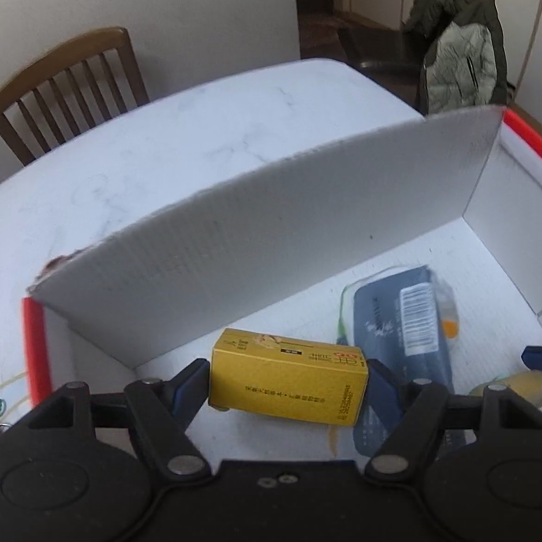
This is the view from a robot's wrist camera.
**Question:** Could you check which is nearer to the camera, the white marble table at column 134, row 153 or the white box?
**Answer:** white box

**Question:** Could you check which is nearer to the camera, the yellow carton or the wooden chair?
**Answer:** yellow carton

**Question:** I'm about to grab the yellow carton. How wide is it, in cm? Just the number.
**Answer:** 3.6

